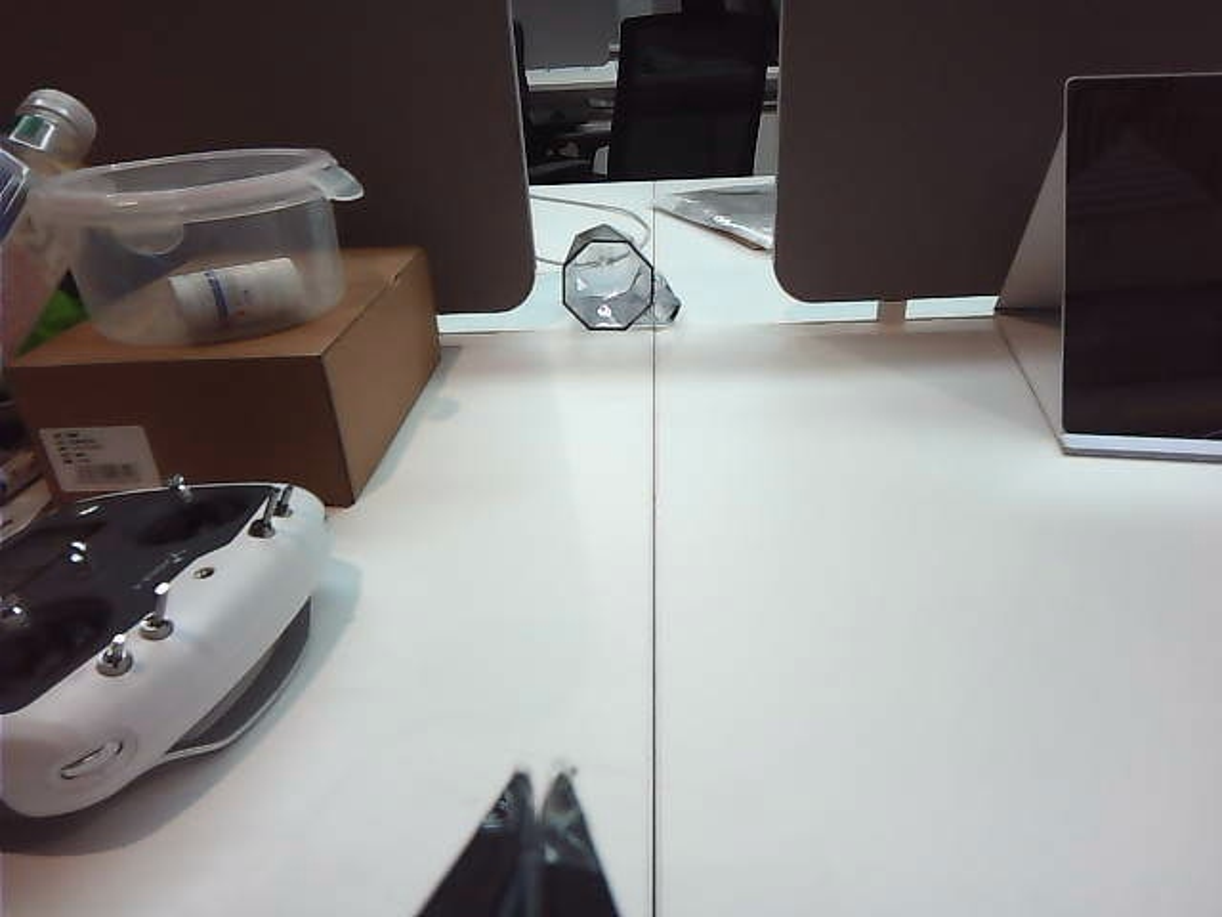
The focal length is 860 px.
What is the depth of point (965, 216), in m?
0.662
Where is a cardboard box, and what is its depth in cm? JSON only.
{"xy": [251, 373], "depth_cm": 44.7}
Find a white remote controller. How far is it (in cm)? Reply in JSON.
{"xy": [134, 612], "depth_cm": 30.8}
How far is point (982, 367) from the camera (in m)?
0.623
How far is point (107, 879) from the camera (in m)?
0.278
